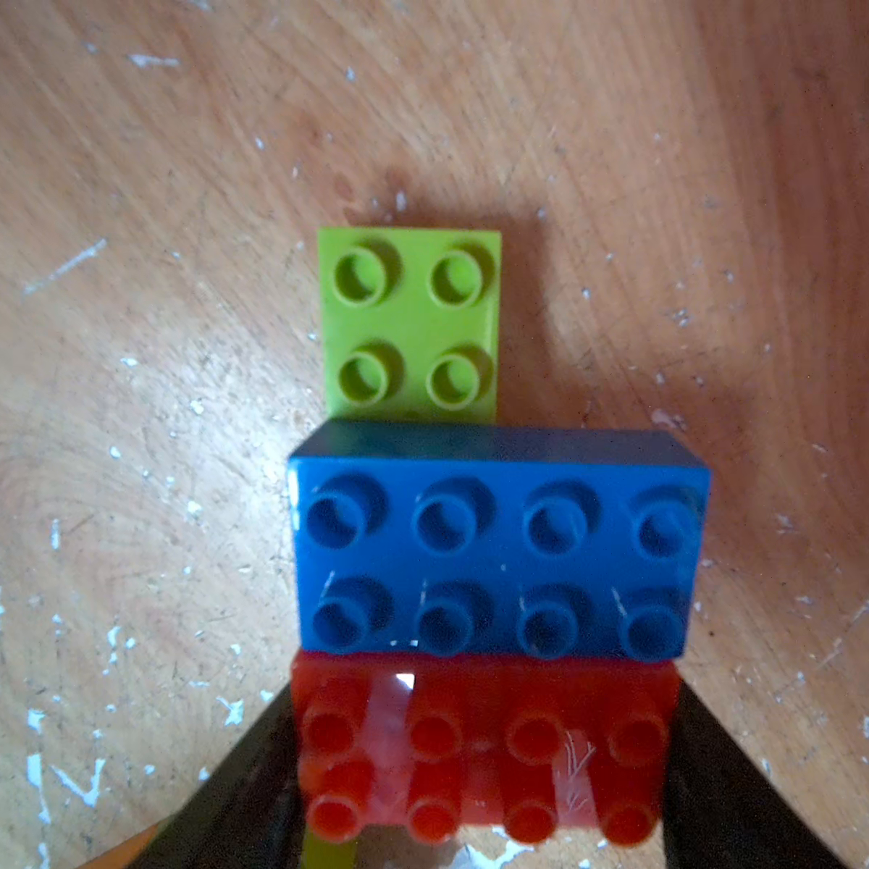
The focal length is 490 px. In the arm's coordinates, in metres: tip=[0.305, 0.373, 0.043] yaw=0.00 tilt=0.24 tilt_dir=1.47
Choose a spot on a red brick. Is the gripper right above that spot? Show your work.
Red brick: pixel (528, 703)
Spot straight below the gripper: (489, 704)
Error right in the image ≈ 0.005 m
Error up in the image ≈ 0.016 m
Image right, in the arm's axes = (cos(yaw), sin(yaw)) = (cos(0.00), sin(0.00)) = (1.000, 0.000)
Image up, in the arm's axes = (-sin(yaw), cos(yaw)) = (0.000, 1.000)
Move = error right * image right + error up * image up = 0.005 * (1.000, 0.000) + 0.016 * (0.000, 1.000) = (0.005, 0.016) m
Goal = tip + move = (0.305, 0.373) + (0.005, 0.016) = (0.310, 0.389) m
Distance to move = sqrt(0.005^2 + 0.016^2) = 0.017 m
Lined up (within 0.02 m)? 0.017 < 0.02, so yes
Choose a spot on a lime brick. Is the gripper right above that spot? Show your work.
Lime brick: pixel (409, 325)
Spot straight below the gripper: (489, 704)
Error right in the image ≈ -0.014 m
Error up in the image ≈ 0.067 m
Image right, in the arm's axes = (cos(yaw), sin(yaw)) = (cos(0.00), sin(0.00)) = (1.000, 0.000)
Image up, in the arm's axes = (-sin(yaw), cos(yaw)) = (0.000, 1.000)
Move = error right * image right + error up * image up = -0.014 * (1.000, 0.000) + 0.067 * (0.000, 1.000) = (-0.014, 0.067) m
Goal = tip + move = (0.305, 0.373) + (-0.014, 0.067) = (0.291, 0.440) m
Distance to move = sqrt((-0.014)^2 + 0.067^2) = 0.068 m
Lined up (within 0.02 m)? 0.068 >= 0.02, so no
